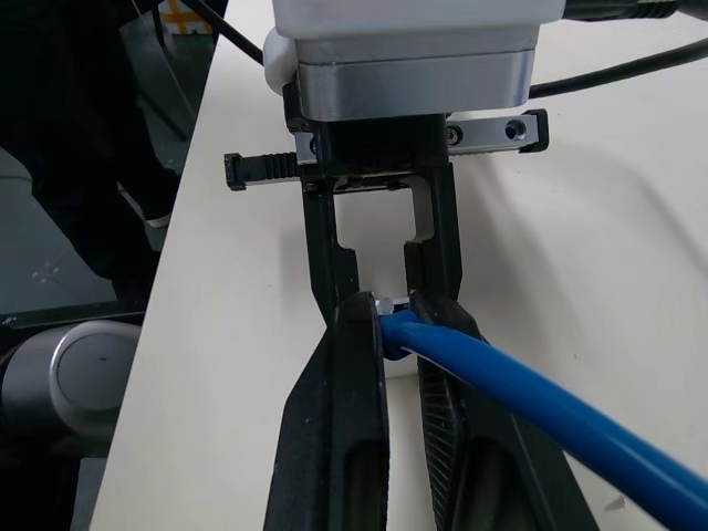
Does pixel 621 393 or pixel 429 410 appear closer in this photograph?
pixel 429 410

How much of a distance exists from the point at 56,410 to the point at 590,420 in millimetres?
313

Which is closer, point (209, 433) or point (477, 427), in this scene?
point (477, 427)

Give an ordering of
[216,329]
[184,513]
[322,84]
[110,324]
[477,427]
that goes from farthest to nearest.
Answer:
1. [110,324]
2. [216,329]
3. [184,513]
4. [322,84]
5. [477,427]

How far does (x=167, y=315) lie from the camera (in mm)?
187

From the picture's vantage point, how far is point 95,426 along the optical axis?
0.279 metres

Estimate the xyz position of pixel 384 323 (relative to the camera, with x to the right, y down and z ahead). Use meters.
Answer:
(0.007, 0.011, 0.086)

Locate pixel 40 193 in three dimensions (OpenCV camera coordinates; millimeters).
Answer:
(-538, -129, 752)

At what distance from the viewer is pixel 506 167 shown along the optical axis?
0.213 m

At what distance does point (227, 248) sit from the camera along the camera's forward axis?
0.672 feet

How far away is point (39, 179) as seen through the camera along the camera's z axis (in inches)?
28.65

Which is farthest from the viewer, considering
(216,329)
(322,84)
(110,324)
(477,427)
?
(110,324)

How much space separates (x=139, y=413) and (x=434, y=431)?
0.433 feet

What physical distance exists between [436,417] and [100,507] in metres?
0.136

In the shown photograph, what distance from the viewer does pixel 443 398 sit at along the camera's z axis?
0.222ft

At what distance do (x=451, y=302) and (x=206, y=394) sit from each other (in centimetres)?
11.5

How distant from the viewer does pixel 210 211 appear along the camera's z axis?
8.64 inches

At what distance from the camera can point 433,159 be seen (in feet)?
0.410

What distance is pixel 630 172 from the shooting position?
0.668 feet

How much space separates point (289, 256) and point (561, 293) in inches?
4.50

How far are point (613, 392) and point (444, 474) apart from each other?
0.112 metres

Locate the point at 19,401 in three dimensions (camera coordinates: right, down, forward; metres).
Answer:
(-0.206, 0.083, 0.270)

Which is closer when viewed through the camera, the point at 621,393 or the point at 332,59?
the point at 332,59
